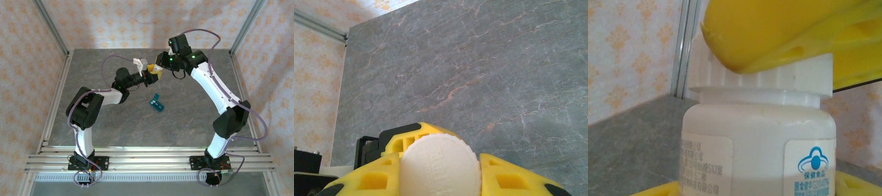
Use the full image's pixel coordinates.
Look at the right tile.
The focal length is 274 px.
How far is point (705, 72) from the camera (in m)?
0.074
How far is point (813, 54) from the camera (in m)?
0.065
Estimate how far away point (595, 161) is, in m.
0.426
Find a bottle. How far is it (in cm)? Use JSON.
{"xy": [759, 184], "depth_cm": 6.2}
